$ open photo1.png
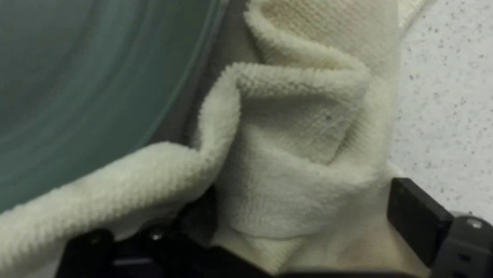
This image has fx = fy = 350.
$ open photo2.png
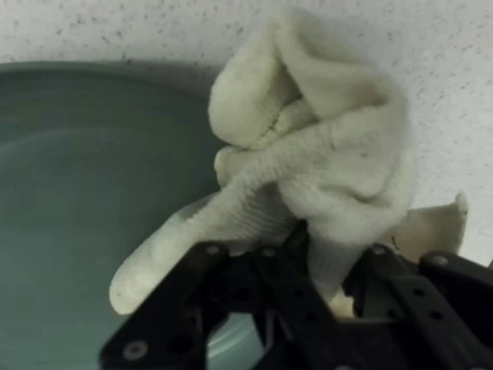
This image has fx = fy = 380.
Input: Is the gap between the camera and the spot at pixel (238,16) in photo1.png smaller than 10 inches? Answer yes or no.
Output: yes
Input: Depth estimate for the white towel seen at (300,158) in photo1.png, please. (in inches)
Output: around 5.1 inches
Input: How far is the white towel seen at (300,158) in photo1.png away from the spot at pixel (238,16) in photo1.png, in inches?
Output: around 2.3 inches
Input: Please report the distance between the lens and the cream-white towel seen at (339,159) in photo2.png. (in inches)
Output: around 4.8 inches
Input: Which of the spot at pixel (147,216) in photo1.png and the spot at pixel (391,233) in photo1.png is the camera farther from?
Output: the spot at pixel (391,233) in photo1.png
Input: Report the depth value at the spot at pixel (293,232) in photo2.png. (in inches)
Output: around 5.6 inches
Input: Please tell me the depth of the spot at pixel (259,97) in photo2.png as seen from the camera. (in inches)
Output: around 5.2 inches
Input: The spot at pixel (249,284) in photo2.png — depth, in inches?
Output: around 4.3 inches
